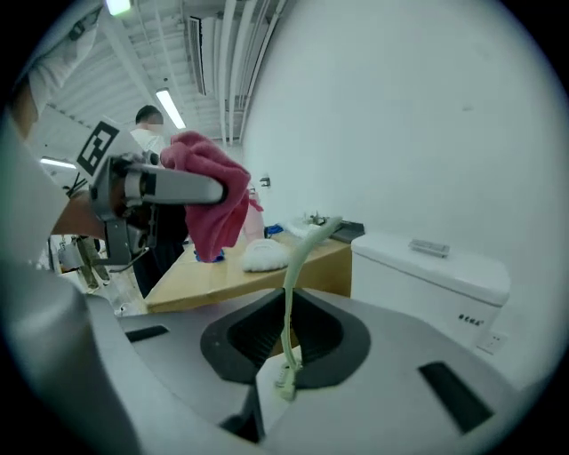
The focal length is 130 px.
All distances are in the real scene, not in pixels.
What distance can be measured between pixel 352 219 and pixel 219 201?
0.619 m

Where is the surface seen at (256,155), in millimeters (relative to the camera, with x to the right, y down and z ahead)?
(-499, -1255, 2188)

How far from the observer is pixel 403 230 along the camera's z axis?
37.7 centimetres

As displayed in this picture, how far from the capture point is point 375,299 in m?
0.289

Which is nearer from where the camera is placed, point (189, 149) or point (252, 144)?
point (189, 149)

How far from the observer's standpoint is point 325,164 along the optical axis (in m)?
0.716

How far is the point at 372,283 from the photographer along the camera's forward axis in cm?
29.2

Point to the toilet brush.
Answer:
(298, 258)

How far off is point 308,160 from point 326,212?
1.269 ft

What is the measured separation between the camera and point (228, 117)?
97.18 inches

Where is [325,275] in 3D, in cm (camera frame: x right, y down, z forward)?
(16.4, 19.7, 50.2)

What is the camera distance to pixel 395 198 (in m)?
0.384

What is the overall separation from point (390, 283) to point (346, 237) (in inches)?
11.99

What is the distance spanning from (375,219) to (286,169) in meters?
0.951

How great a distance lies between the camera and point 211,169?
4.65 inches

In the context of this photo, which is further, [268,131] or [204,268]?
[268,131]

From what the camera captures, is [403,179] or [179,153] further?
[403,179]

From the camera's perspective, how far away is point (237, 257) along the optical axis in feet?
1.890
